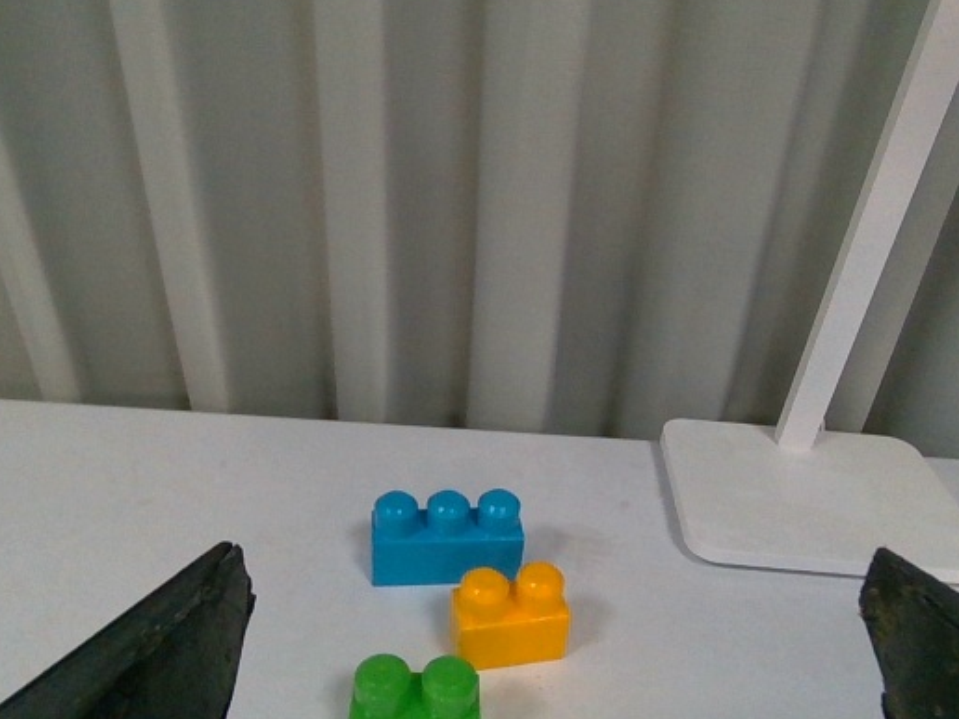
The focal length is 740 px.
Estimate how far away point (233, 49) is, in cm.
54.9
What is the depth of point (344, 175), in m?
0.577
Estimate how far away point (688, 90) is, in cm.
55.7
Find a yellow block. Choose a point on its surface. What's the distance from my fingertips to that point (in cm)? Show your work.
Where the fingertips would meet: pixel (553, 567), depth ~ 10.2 cm
Yellow block: pixel (506, 625), depth ~ 41.4 cm
Ahead = object depth - fingertip depth = 41.4 - 10.2 = 31.2 cm
Right of the fingertips ~ 0.5 cm
Down from the fingertips ~ 8.9 cm
Straight-line distance = sqrt(ahead**2 + right**2 + down**2) = sqrt(31.2**2 + 0.5**2 + 8.9**2) = 32.4 cm
